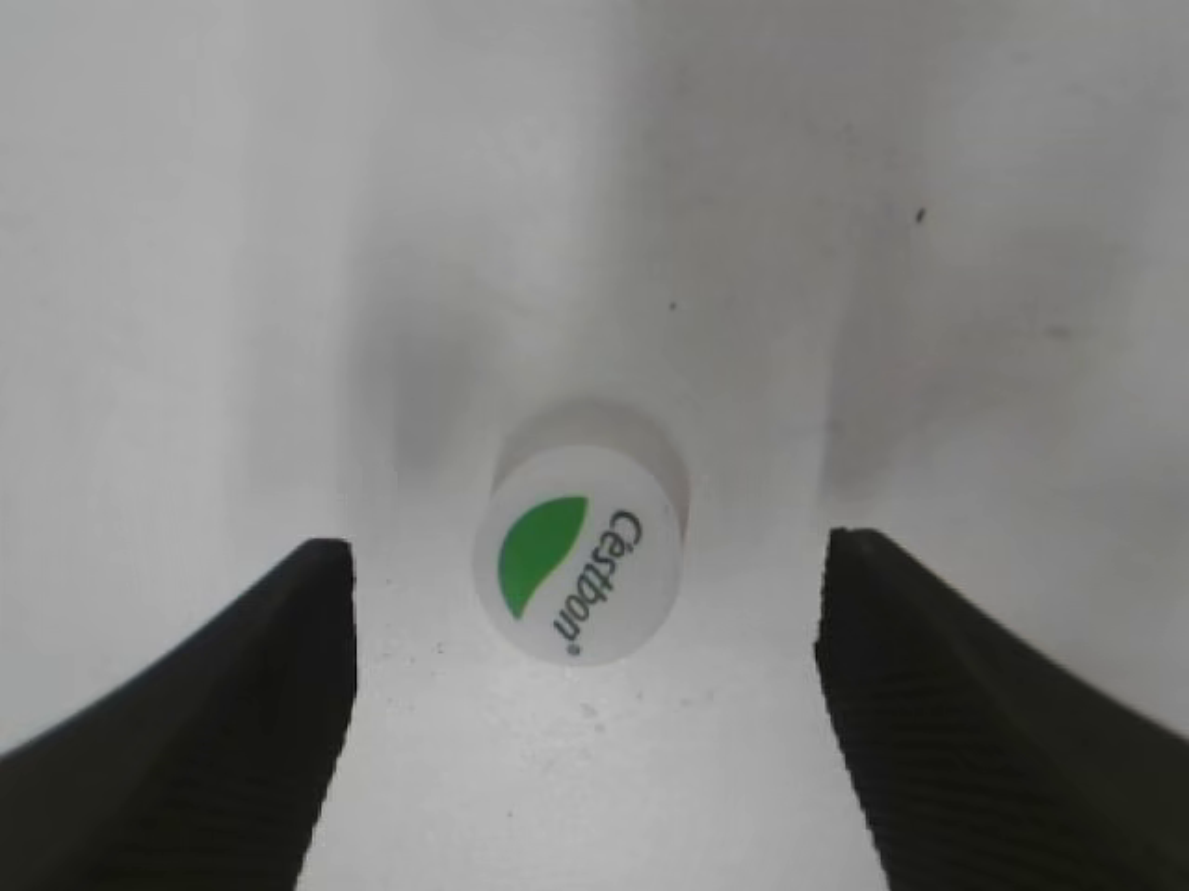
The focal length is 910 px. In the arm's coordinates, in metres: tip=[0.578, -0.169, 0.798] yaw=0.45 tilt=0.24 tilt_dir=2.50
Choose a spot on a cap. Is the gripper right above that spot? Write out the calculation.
Cap: pixel (580, 554)
Where the gripper would land: (597, 569)
Offset right in the picture ≈ -0.002 m
Offset up in the picture ≈ 0.002 m
Picture right, in the arm's axes = (cos(yaw), sin(yaw)) = (cos(0.45), sin(0.45)) = (0.900, 0.435)
Picture up, in the arm's axes = (-sin(yaw), cos(yaw)) = (-0.435, 0.900)
Move = offset right × picture right + offset up × picture up = -0.002 × (0.900, 0.435) + 0.002 × (-0.435, 0.900) = (-0.003, 0.001) m
Goal = tip + move = (0.578, -0.169) + (-0.003, 0.001) = (0.575, -0.168) m
Distance to move = √((-0.003)² + 0.001²) = 0.003 m
Lined up (within 0.02 m)? 0.003 < 0.02, so yes
